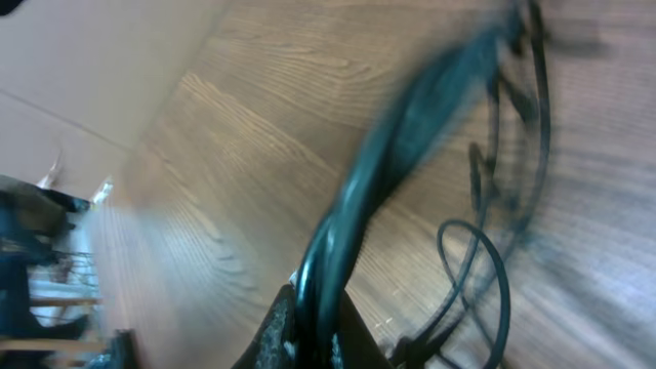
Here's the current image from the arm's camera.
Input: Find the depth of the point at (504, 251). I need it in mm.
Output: 241mm
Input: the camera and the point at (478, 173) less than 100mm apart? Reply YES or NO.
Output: NO
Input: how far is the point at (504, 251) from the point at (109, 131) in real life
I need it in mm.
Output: 787mm
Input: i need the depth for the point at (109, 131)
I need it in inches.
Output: 28.4in
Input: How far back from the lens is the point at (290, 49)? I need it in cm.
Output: 52.5cm
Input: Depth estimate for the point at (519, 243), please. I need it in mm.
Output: 237mm
